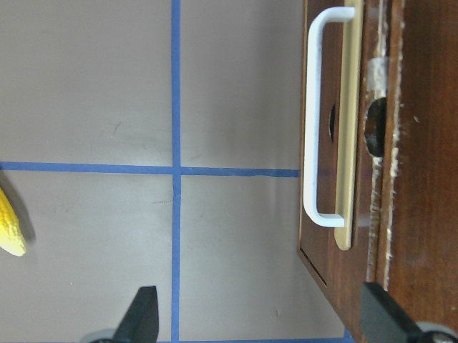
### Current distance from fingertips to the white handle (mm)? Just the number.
204

